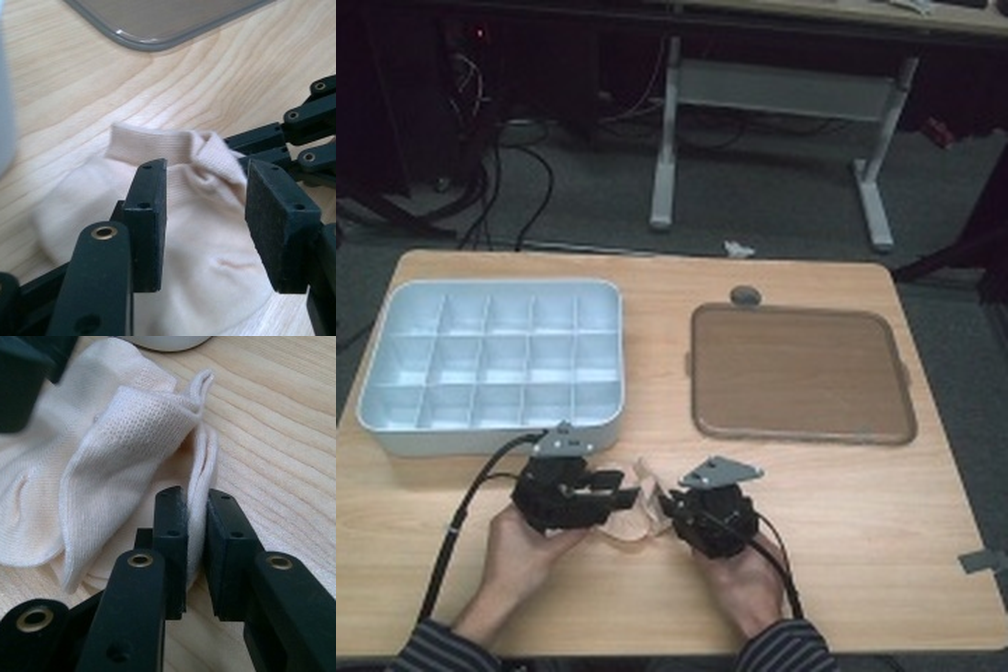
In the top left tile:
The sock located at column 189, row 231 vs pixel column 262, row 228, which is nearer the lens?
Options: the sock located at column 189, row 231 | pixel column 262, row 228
pixel column 262, row 228
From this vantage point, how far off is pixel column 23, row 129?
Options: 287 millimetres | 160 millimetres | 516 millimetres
160 millimetres
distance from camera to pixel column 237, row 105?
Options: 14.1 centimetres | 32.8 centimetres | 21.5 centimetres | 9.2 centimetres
21.5 centimetres
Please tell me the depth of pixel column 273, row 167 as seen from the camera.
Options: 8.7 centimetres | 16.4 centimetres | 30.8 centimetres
8.7 centimetres
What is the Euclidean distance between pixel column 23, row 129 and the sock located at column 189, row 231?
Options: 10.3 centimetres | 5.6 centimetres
10.3 centimetres
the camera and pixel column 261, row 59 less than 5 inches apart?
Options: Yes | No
No
